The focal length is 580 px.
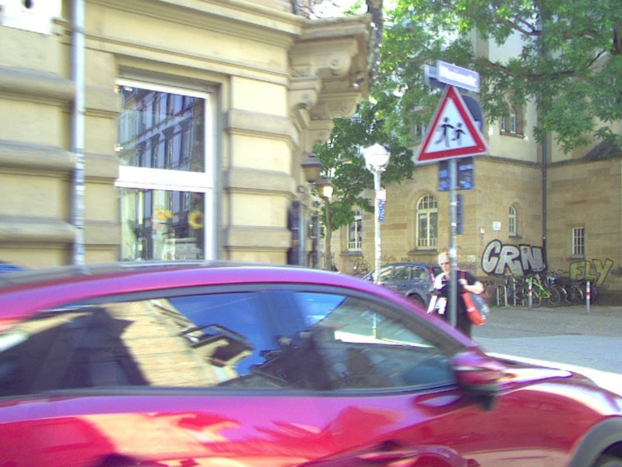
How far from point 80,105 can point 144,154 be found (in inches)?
167

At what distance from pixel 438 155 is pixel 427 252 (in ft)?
57.5

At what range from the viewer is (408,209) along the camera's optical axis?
79.9ft

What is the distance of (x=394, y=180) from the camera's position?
24909 millimetres

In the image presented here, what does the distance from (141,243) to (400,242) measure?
12849 mm

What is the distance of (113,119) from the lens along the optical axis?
7.18m

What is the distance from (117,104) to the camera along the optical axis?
19.9 feet

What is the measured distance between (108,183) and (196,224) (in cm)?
161

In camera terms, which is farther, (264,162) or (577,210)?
(577,210)

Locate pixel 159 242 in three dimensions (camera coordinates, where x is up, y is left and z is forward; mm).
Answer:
(-201, 3786, 14010)

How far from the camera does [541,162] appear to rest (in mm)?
24359

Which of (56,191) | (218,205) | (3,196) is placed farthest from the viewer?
(218,205)

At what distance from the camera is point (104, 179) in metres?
5.78

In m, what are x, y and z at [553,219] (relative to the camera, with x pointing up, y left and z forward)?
(0.50, -9.18, 24.04)

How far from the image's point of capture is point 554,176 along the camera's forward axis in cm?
2406

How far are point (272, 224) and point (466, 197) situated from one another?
53.1 feet

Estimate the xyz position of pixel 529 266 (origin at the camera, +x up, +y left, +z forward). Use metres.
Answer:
(-1.25, -8.27, 23.79)

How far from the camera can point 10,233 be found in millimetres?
4922

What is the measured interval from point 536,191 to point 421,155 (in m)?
19.5

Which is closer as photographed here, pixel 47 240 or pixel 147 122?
pixel 47 240

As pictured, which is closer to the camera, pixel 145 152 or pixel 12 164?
pixel 12 164

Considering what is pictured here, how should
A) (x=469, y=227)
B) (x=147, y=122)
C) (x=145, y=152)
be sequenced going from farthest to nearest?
(x=469, y=227)
(x=145, y=152)
(x=147, y=122)

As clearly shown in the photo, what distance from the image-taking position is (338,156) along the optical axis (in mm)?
22776
